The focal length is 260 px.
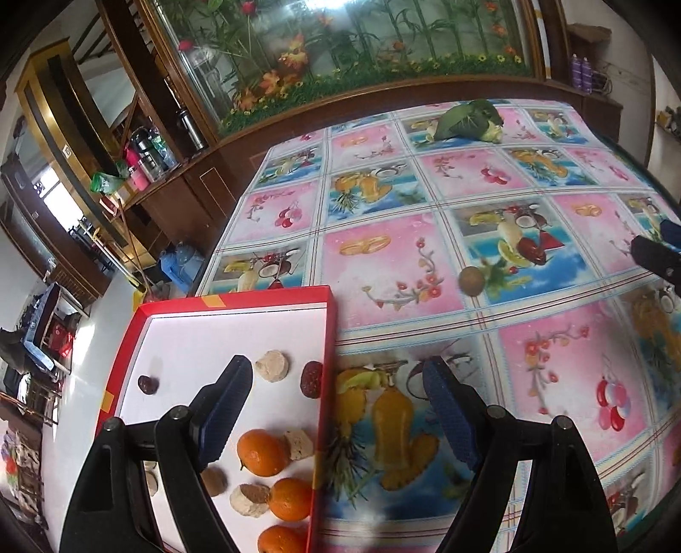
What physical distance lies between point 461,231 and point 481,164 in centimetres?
15.5

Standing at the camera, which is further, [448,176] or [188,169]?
[188,169]

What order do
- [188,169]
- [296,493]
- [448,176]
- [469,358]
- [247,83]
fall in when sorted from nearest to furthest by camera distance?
[296,493], [469,358], [448,176], [247,83], [188,169]

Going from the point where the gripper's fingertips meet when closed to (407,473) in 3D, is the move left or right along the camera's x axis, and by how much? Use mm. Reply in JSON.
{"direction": "right", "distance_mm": 44}

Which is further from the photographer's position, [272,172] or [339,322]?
[272,172]

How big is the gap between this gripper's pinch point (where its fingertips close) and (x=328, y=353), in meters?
0.05

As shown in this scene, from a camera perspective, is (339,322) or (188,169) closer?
(339,322)

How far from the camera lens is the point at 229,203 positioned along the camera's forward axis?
1361 mm

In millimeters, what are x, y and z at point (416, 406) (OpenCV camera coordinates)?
(53, 79, 157)

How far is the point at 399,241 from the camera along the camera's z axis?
254 mm

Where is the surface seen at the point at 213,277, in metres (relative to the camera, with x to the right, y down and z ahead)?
(-0.156, -0.013, 0.302)

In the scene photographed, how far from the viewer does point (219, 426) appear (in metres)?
0.07

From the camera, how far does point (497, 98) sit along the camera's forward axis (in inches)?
32.75

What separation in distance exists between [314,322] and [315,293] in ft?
0.08

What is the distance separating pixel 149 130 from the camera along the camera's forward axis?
3.565 ft

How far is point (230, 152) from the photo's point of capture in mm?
1167

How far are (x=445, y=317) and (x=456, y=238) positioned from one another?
0.09m

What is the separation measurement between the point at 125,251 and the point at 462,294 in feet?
7.37

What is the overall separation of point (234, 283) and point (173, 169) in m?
1.38

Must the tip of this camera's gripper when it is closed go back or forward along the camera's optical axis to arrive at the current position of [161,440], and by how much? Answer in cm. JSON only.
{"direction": "back", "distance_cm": 7.7}

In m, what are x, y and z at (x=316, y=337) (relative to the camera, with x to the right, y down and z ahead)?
(-0.018, 0.040, 0.209)

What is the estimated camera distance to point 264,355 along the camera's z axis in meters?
0.19

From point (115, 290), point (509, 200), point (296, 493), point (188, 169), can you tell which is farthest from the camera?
point (115, 290)

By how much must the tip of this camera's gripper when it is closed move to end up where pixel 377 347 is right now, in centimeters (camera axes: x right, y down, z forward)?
(3.0, 1.1, 6.3)

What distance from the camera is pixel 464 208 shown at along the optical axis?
0.833 ft

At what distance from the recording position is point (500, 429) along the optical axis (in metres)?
0.06

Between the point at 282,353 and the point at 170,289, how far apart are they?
198.3cm
